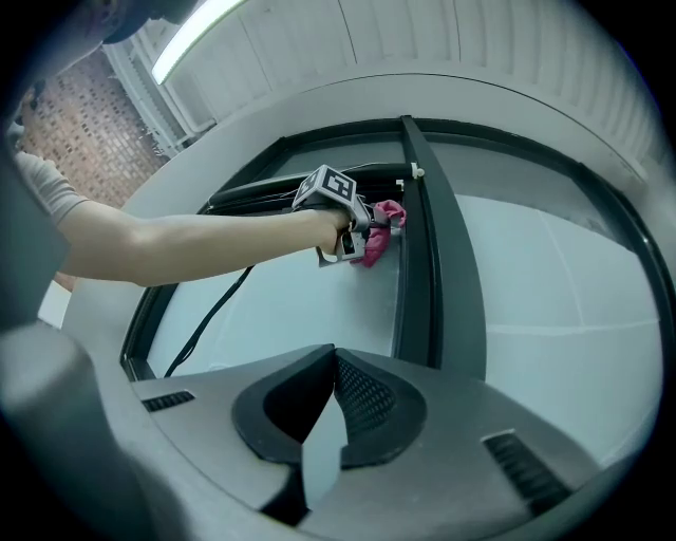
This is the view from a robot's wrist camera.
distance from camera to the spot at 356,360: 8 cm
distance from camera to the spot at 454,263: 20 cm
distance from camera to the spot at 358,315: 30 cm
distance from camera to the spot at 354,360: 8 cm
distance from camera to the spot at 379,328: 27 cm
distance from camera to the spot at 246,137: 79 cm
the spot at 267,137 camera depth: 96 cm
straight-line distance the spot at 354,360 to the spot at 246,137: 128 cm
